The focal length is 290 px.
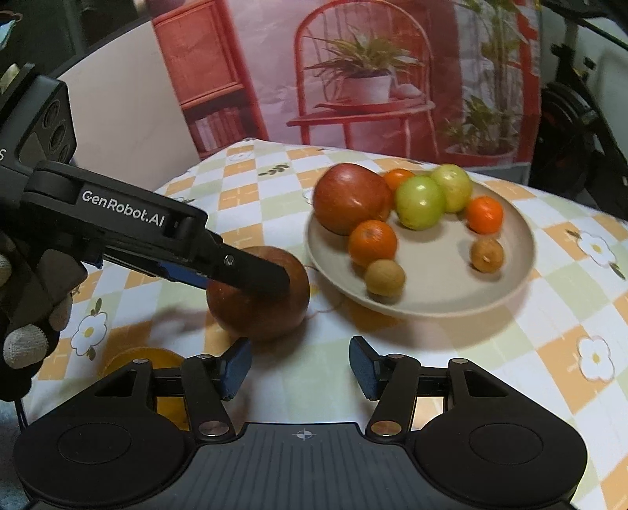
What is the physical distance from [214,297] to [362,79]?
0.784 meters

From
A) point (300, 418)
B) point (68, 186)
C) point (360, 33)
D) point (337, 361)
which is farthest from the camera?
point (360, 33)

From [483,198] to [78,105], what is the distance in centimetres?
135.5

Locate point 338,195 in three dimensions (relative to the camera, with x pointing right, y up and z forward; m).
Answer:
(0.029, 0.062, 0.224)

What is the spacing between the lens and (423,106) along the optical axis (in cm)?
73.2

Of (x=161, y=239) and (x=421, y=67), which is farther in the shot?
(x=421, y=67)

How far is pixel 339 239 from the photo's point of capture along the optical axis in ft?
0.835

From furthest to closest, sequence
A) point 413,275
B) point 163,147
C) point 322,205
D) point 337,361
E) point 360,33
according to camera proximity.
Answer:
point 163,147
point 360,33
point 322,205
point 413,275
point 337,361

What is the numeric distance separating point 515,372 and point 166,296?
11.36 inches

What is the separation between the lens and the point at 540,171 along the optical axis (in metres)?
0.872

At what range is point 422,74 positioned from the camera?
66.1cm

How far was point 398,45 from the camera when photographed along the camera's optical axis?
600 mm

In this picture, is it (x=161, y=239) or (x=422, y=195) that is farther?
(x=422, y=195)

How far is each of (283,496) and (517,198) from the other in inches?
14.26

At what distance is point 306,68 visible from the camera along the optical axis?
643mm

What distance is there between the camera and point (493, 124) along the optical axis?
762mm

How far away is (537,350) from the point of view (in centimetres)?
14.2

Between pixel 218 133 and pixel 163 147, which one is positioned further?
pixel 163 147

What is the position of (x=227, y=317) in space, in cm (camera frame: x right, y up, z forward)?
(-4.3, -2.6, 16.7)

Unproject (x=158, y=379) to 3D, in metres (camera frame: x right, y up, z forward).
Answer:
(-0.049, -0.037, 0.089)

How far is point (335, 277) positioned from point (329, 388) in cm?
8.3

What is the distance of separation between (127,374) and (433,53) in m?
0.974

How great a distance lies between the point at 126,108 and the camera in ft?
2.796
